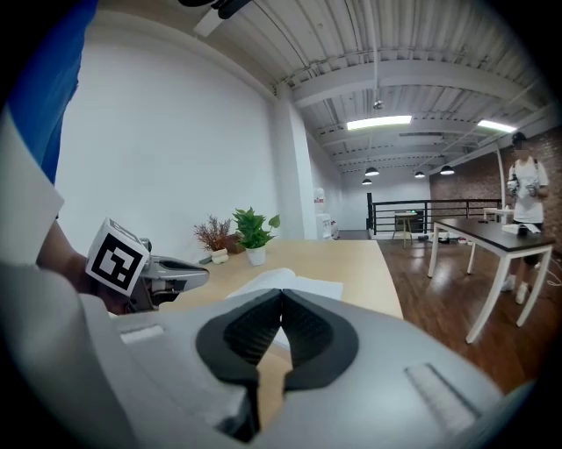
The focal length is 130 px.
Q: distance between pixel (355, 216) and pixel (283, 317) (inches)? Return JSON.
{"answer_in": 232.0}
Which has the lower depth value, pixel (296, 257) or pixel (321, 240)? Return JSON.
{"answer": "pixel (296, 257)"}
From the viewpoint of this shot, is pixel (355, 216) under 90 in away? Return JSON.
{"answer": false}
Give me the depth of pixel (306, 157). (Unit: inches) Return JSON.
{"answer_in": 73.1}
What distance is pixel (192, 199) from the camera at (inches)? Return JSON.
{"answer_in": 30.2}
